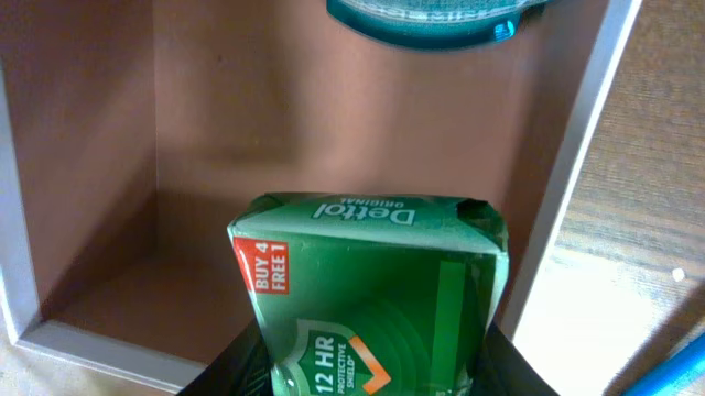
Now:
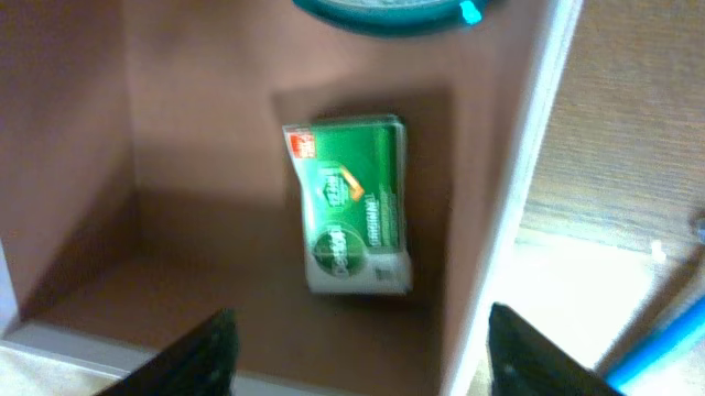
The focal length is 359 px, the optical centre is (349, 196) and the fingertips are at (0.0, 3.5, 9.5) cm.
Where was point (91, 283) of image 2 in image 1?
[106, 285]
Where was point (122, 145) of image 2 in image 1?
[145, 148]
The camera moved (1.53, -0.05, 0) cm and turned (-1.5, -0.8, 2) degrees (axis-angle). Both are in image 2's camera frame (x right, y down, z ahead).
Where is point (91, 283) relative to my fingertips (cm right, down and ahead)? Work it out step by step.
Same point in image 1: (106, 285)
Lens distortion: small
Without the rotation = (106, 285) rotated by (1.5, 0.8, -2) degrees = (118, 283)
Disparity in x = 118 - 91 = 27 px
Pixels from centre = 118 - 349 = -231 px
Depth = (focal length * move right - pixels from centre * move ahead) / disparity = (359 * 1.53 - (-231) * 0) / 27 = (549.27 - 0) / 27 = 549.27 / 27 = 20.3 cm
Right of the camera ~ -14.8 cm
Down from the camera ~ 5.0 cm
From the fingertips = (right, down, depth) - fingertips = (-14.8, 5.0, 20.3) - (0.0, 3.5, 9.5) = (-14.8, 1.5, 10.8) cm
Between the fingers? no
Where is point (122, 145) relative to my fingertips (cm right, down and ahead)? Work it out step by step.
Same point in image 1: (145, 148)
Lens distortion: small
Without the rotation = (145, 148) rotated by (1.5, 0.8, -2) degrees = (149, 146)
Disparity in x = 149 - 122 = 27 px
Pixels from centre = 149 - 349 = -200 px
Depth = (focal length * move right - pixels from centre * move ahead) / disparity = (359 * 1.53 - (-200) * 0) / 27 = (549.27 - 0) / 27 = 549.27 / 27 = 20.3 cm
Right of the camera ~ -13.0 cm
Down from the camera ~ -2.9 cm
From the fingertips = (right, down, depth) - fingertips = (-13.0, -2.9, 20.3) - (0.0, 3.5, 9.5) = (-13.0, -6.4, 10.8) cm
Between the fingers? no
